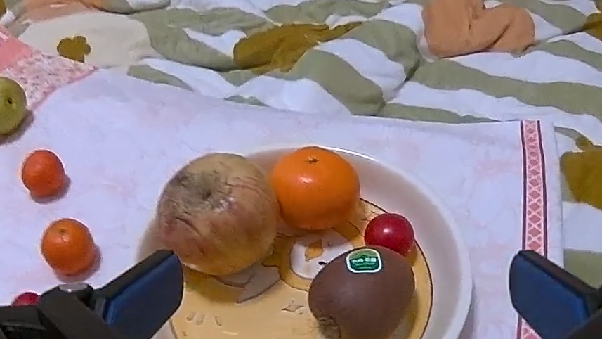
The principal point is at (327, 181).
1. What is the position of the large mottled apple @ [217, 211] expressed in the camera frame? Axes: x right, y down, z forward. Answer in cm.
-6.8, 4.4, 28.1
